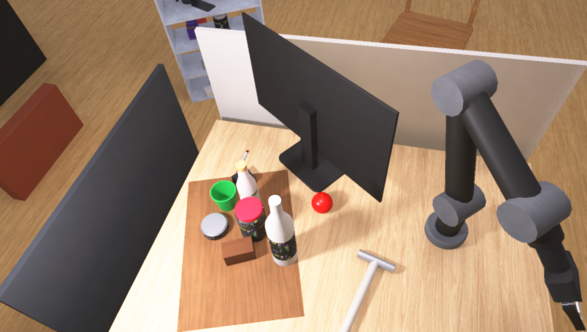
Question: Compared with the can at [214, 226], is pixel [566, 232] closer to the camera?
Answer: No

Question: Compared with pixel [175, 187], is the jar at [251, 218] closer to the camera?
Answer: Yes

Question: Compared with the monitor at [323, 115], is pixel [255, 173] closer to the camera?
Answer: No

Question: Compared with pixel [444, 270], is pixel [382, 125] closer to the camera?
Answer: Yes

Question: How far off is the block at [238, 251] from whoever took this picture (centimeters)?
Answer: 114.9

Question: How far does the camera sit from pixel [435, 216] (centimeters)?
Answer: 119.9

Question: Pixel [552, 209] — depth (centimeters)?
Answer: 76.9

